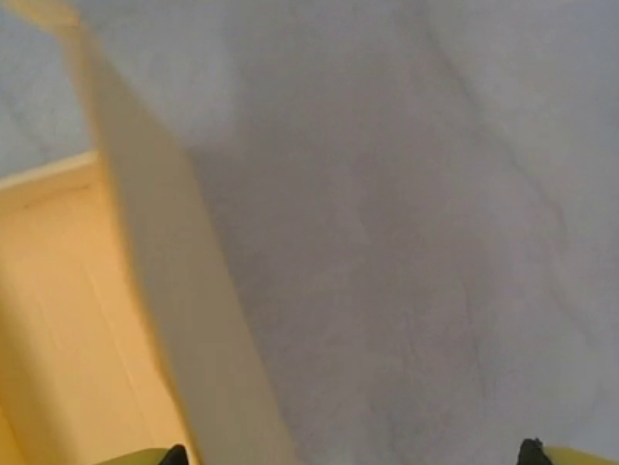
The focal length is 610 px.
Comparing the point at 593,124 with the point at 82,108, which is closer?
the point at 82,108

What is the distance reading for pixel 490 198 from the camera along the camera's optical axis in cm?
28.8

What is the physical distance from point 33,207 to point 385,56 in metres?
0.16

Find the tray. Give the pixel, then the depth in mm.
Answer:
(13, 312), 252 mm

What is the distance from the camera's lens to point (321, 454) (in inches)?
10.89

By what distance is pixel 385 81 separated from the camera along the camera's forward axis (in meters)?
0.28

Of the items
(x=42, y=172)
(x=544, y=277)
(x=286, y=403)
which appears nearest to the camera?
(x=42, y=172)

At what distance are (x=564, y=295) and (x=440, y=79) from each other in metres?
0.12

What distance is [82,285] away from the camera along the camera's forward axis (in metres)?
0.26

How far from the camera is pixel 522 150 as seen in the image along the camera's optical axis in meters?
0.29

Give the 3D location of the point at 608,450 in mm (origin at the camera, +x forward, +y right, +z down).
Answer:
(302, 156, 113)

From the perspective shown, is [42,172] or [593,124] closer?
[42,172]

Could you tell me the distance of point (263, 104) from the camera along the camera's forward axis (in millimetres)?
268

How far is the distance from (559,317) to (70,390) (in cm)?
23.0

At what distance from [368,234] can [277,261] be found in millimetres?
44

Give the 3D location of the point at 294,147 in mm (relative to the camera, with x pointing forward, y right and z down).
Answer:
(271, -6, -37)

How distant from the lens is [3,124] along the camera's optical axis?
25.1 centimetres

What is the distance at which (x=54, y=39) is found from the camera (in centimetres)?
25.4
